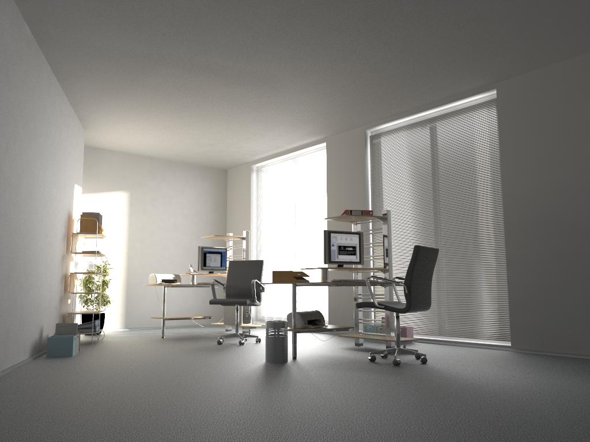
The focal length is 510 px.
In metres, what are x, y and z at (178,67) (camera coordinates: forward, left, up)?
(5.39, 1.23, 1.62)

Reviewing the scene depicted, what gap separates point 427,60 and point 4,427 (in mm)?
4734

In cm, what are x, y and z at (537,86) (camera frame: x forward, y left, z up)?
(547, -260, 145)

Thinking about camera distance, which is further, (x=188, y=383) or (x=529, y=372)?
(x=529, y=372)

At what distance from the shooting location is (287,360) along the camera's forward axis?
4.71 m

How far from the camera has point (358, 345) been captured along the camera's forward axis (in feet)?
19.6

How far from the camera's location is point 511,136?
5.65 m

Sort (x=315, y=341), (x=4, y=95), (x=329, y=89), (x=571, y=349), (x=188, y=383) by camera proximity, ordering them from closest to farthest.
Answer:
(x=188, y=383)
(x=4, y=95)
(x=571, y=349)
(x=329, y=89)
(x=315, y=341)

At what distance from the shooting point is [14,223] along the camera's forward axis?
4.31 meters

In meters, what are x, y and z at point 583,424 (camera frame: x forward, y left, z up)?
(2.53, -1.43, -1.01)

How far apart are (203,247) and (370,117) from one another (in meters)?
3.11

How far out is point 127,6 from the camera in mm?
4220

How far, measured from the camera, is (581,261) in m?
4.99

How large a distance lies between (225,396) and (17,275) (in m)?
2.40

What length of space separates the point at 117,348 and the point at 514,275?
14.7 ft

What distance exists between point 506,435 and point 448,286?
12.9ft

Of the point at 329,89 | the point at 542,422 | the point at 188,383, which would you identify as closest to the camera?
the point at 542,422

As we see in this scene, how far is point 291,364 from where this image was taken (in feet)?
15.0

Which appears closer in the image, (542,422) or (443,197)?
(542,422)

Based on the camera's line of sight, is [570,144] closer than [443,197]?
Yes

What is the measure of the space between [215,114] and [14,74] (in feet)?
9.58

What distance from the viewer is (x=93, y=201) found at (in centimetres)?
831

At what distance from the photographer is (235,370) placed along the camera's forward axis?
4244 mm
